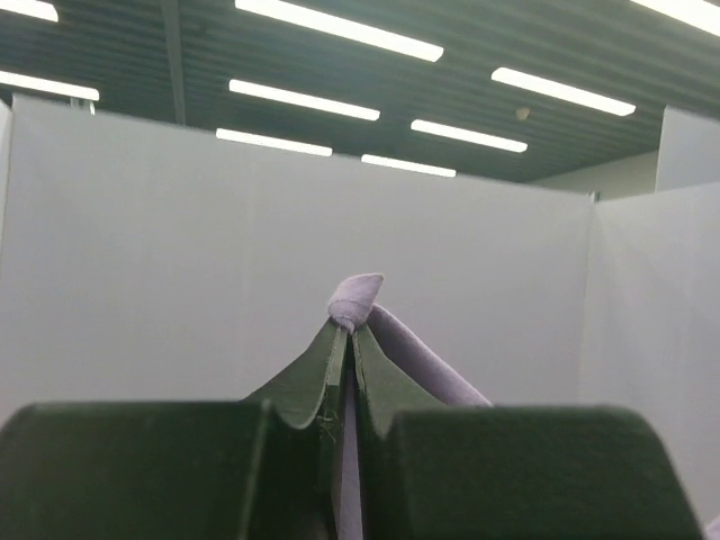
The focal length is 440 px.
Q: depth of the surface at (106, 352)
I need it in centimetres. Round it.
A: 76 cm
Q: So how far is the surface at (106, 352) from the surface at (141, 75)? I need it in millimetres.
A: 3224 mm
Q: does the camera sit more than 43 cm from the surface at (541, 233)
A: yep
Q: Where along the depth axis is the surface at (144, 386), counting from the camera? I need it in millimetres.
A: 776 mm
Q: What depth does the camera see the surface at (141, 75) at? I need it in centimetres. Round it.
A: 329 cm
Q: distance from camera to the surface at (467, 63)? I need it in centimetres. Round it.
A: 286 cm
